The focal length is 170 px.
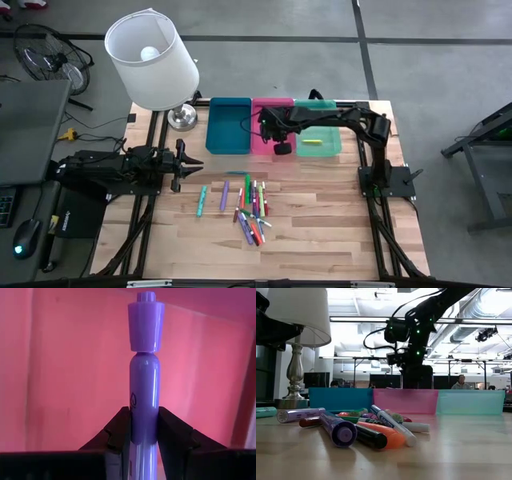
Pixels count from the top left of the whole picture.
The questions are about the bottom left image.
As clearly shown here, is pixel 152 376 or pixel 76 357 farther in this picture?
pixel 76 357

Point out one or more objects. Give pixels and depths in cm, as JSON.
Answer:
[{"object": "purple marker", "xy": [144, 379], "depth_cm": 8.6}, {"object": "pink tray", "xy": [50, 368], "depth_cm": 13.6}]

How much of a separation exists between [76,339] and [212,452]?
0.126 metres

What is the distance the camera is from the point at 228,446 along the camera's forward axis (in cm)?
22.2

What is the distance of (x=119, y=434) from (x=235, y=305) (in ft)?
0.533

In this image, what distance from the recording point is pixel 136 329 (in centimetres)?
8.4

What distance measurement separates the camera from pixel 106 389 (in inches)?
6.10

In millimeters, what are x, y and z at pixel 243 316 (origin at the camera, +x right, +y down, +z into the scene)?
(119, -70, 176)

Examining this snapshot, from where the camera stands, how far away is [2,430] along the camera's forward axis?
0.133 meters

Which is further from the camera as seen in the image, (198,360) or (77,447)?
(198,360)

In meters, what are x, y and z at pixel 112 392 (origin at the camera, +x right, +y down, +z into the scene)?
(-0.014, 0.008, 0.157)

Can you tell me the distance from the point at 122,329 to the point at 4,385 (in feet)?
0.337

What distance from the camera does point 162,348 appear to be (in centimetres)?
16.6

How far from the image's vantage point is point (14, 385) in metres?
0.130

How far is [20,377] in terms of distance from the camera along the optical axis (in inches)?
5.14

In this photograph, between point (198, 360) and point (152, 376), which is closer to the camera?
point (152, 376)

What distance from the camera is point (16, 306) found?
12.2cm

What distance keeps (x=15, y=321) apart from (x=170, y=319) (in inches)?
5.10
